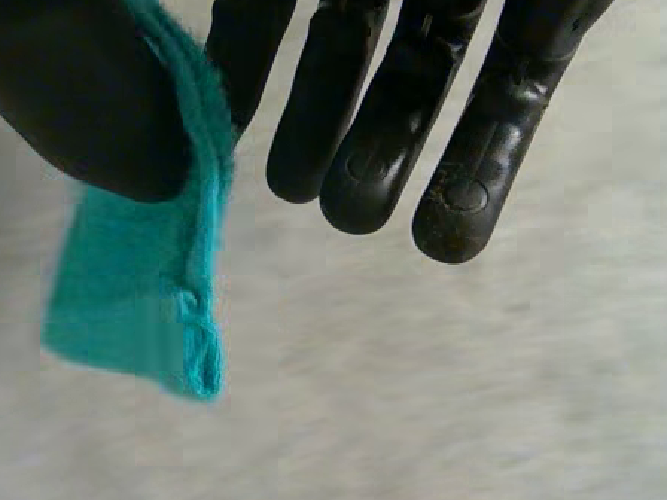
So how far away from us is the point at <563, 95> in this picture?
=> About 636 mm from the camera.
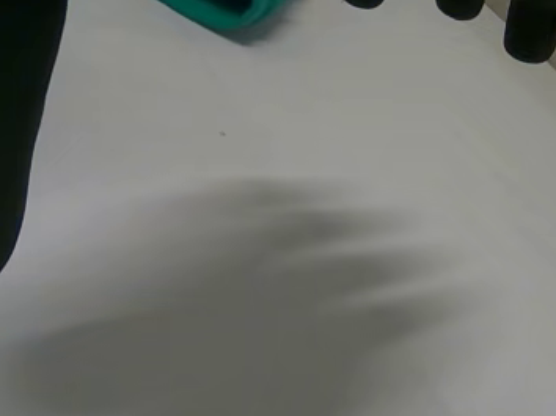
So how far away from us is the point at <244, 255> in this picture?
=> About 206 mm from the camera.
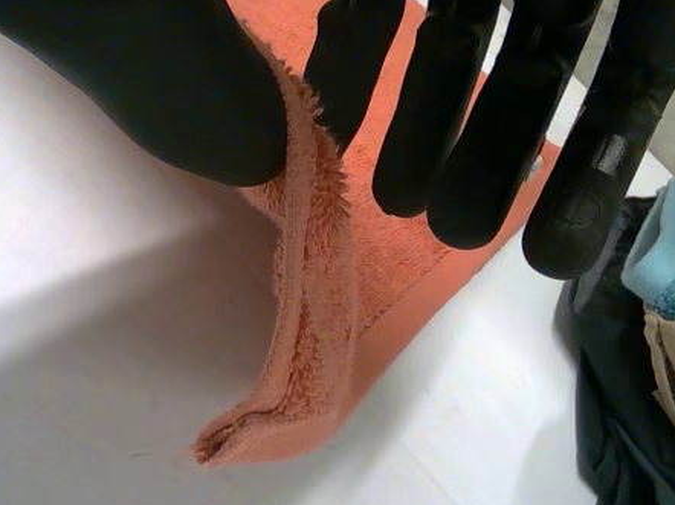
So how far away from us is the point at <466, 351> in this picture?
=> About 241 mm from the camera.
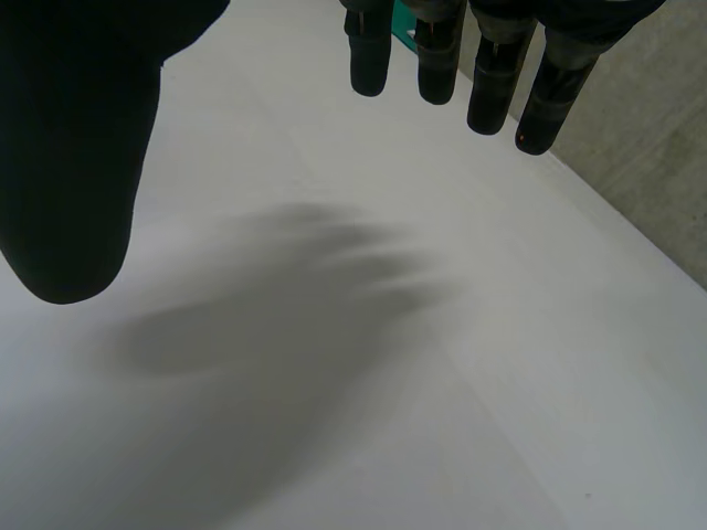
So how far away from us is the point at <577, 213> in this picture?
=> About 494 mm from the camera.
